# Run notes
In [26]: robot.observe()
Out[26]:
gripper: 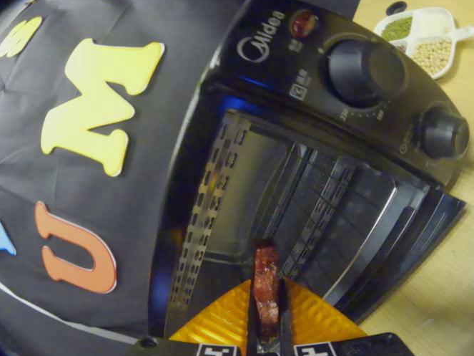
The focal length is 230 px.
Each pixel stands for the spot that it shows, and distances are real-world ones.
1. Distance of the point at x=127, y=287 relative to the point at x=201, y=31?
78.8 centimetres
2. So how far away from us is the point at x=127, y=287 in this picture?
53.7 centimetres
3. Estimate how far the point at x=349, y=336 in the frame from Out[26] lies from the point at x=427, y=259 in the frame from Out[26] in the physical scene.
12.5 centimetres
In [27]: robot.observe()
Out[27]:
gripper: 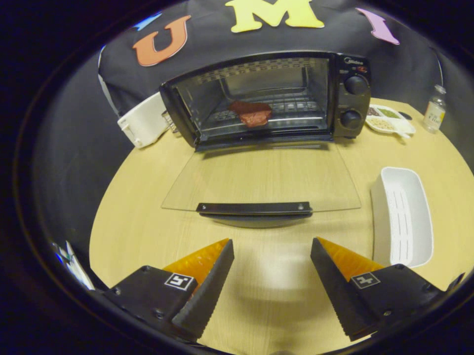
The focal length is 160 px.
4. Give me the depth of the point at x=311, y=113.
25.9 centimetres
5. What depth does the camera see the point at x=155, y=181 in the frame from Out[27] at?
33.9 centimetres
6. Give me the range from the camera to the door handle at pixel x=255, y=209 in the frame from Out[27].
16.8 centimetres
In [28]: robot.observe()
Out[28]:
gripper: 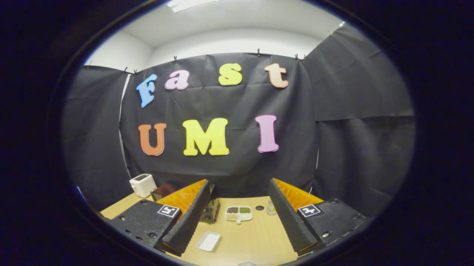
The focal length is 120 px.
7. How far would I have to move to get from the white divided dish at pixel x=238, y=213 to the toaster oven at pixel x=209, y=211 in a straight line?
21.0 centimetres
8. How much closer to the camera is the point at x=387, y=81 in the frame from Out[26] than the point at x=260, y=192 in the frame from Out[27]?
15.1 centimetres
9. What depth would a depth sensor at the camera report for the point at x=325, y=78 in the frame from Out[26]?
8.4 centimetres
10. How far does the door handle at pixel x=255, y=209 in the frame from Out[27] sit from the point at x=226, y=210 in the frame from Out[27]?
3.3 centimetres
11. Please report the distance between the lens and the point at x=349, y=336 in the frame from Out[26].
6.2 centimetres
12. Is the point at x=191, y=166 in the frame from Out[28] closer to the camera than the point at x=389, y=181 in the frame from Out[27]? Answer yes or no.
No
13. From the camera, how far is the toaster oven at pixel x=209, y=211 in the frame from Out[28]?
41.8 centimetres
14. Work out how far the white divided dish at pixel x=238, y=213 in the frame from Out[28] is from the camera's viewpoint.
53.2 centimetres
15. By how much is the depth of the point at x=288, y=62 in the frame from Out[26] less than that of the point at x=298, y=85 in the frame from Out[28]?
74.3 centimetres
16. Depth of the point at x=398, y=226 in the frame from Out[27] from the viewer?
10.8 centimetres
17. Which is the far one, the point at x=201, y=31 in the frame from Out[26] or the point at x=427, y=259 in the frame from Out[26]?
The point at x=201, y=31 in the frame from Out[26]
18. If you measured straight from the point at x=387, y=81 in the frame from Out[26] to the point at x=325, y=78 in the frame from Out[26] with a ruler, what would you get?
2.8 centimetres
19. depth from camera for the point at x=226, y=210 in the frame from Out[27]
17.7 centimetres
